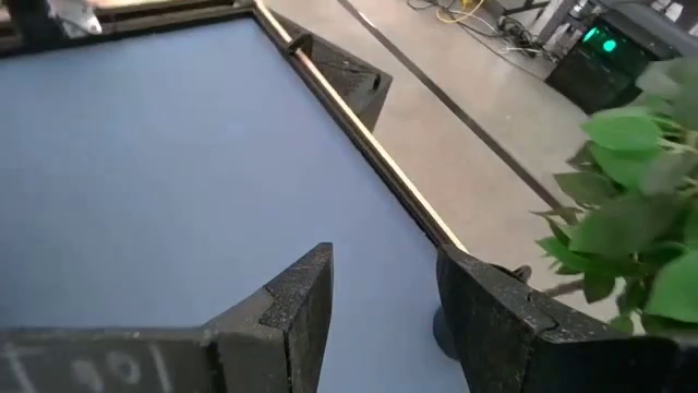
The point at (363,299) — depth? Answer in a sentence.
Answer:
Along the camera's viewing axis, the point at (363,299) is 479 mm out.
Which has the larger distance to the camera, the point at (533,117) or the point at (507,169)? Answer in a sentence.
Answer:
Comparing the point at (533,117) with the point at (507,169), the object at greater depth is the point at (533,117).
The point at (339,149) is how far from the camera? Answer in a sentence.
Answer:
Along the camera's viewing axis, the point at (339,149) is 614 mm out.
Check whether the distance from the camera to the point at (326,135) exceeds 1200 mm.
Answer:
no
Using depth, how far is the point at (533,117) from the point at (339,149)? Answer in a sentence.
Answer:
The distance of the point at (533,117) from the point at (339,149) is about 1880 mm.
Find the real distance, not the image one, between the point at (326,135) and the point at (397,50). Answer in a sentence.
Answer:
Going straight from the point at (326,135) to the point at (397,50) covers 1756 mm.
